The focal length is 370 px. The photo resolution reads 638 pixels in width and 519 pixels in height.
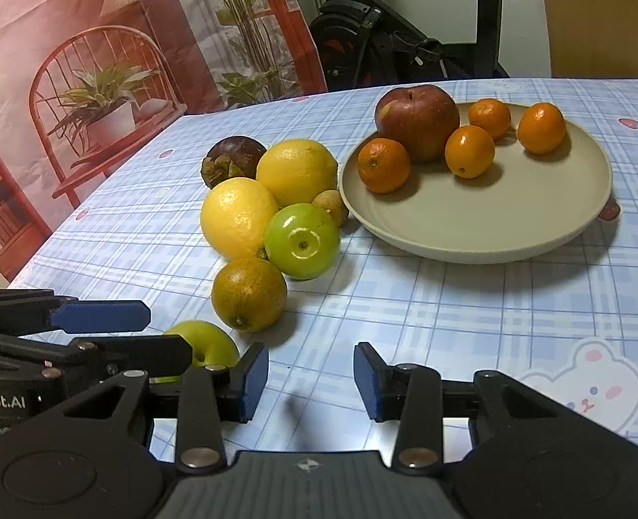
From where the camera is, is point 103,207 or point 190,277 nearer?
point 190,277

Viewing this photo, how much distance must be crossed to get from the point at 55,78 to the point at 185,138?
1.782 ft

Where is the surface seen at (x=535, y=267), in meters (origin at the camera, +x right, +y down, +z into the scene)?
(0.122, 0.004, 0.184)

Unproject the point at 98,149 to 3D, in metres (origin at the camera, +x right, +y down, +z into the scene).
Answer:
(-0.588, -0.297, 0.845)

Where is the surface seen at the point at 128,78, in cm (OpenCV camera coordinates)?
(-50.4, -48.4, 81.6)

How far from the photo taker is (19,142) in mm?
684

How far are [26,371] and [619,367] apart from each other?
0.237 meters

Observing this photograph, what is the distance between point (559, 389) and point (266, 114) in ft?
1.596

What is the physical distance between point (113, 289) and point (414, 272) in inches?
10.07

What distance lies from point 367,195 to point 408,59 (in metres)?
0.978

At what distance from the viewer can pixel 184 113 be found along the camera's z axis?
0.964 m

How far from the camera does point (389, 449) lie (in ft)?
0.472

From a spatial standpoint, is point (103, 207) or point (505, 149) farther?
point (103, 207)

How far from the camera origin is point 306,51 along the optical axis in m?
1.105

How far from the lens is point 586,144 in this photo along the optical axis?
21.0 centimetres

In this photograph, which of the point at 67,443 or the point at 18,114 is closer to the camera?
the point at 67,443

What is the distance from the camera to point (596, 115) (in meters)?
0.271

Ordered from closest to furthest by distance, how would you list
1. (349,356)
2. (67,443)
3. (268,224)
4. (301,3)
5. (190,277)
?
(67,443) → (349,356) → (268,224) → (190,277) → (301,3)

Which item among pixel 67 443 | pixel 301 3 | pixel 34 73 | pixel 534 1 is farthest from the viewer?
pixel 301 3

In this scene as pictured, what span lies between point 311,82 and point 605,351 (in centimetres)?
122.7

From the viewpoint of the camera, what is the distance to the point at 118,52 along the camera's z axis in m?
0.765

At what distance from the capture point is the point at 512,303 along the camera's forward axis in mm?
175

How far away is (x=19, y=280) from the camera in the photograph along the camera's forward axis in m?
0.398
